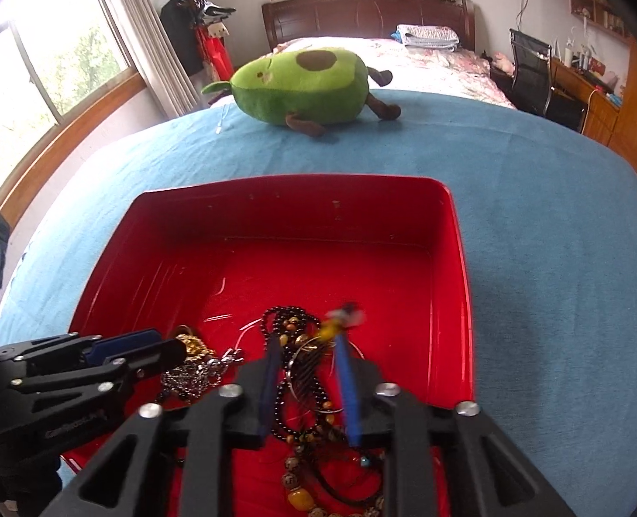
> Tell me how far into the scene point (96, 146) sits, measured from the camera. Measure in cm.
106.9 centimetres.
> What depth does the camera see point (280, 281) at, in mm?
206 millimetres.
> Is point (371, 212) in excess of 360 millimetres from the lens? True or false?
False.
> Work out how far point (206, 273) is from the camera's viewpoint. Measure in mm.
223 millimetres.
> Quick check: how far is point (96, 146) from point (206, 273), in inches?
63.6 inches.
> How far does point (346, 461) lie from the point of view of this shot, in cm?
12.6 centimetres.
